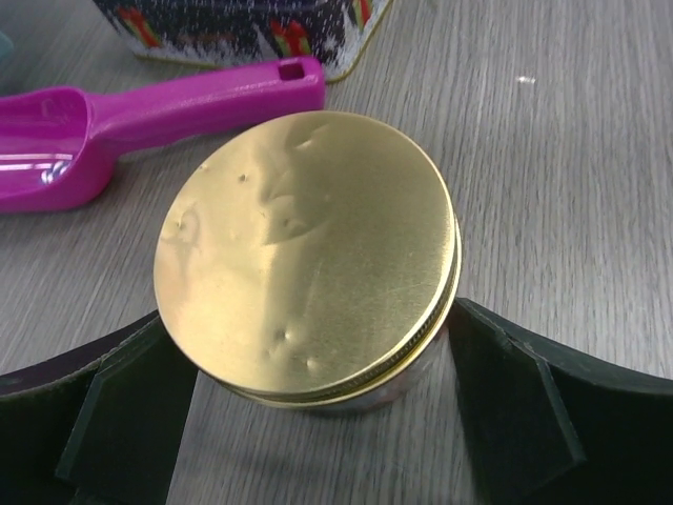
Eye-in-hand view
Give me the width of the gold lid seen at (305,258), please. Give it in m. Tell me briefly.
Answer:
0.08 metres or so.
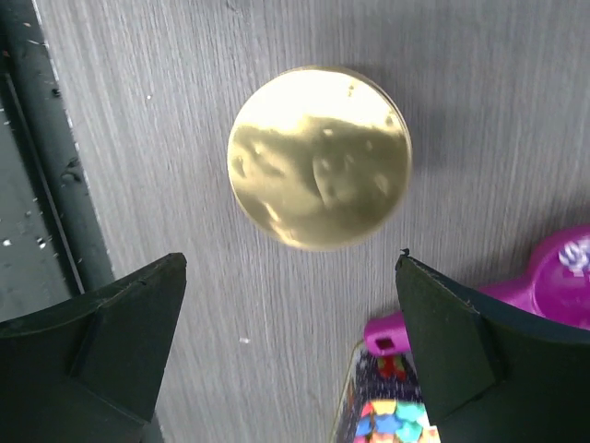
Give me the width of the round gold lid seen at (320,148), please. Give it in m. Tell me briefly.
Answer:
0.08 metres or so.
